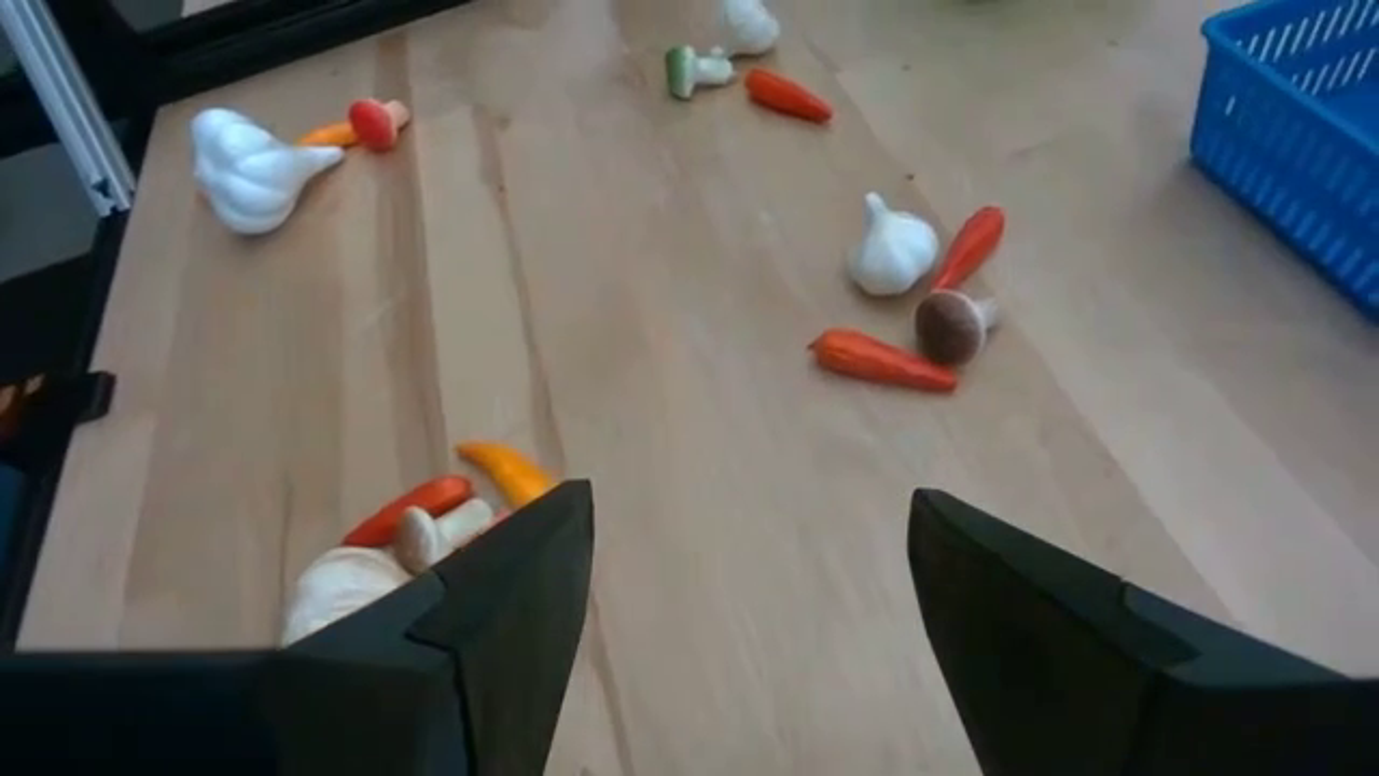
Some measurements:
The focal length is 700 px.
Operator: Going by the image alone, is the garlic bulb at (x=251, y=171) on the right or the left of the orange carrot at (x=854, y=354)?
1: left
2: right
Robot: 1
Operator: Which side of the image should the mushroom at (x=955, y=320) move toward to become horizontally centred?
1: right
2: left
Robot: 2
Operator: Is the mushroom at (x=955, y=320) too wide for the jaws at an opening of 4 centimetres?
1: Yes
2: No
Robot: 2
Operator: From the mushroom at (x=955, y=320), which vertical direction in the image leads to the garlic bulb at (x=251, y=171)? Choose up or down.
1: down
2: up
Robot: 2
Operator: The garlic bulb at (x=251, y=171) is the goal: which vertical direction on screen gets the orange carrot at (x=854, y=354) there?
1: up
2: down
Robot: 1
